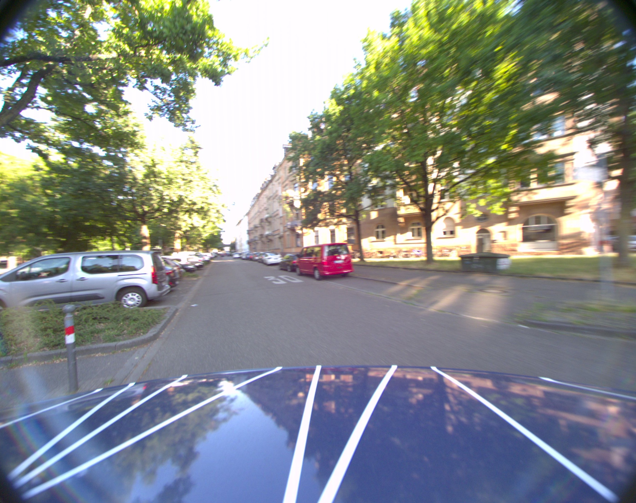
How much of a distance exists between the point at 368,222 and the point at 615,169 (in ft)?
62.0

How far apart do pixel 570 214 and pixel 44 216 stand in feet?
123

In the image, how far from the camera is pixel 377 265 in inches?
643

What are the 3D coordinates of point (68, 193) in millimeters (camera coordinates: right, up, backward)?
(-11804, 2840, -10503)

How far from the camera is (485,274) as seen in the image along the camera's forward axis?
370 inches

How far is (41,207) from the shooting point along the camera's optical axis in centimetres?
1225

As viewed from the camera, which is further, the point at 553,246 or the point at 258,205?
the point at 258,205

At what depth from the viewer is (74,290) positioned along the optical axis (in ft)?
19.7

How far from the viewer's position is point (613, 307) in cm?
487

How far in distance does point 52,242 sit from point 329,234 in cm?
2478

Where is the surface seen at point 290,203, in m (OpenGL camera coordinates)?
(-4.11, 7.35, -32.35)

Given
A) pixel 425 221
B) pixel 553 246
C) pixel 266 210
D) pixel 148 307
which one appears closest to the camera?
pixel 148 307

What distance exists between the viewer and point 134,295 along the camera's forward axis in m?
6.63

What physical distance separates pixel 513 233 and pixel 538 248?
2.26m

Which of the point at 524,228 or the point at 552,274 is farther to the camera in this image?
the point at 524,228

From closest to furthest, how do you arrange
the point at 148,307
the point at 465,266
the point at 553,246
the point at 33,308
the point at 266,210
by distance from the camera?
the point at 33,308 < the point at 148,307 < the point at 465,266 < the point at 553,246 < the point at 266,210

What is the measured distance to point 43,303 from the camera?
5.74 m

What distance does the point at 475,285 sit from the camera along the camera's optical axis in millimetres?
8049

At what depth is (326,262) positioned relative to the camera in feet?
36.8

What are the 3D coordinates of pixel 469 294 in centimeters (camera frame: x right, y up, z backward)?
(462, -124, -689)

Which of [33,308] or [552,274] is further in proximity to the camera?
[552,274]

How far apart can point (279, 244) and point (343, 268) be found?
3298 cm

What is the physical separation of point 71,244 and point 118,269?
2139 centimetres
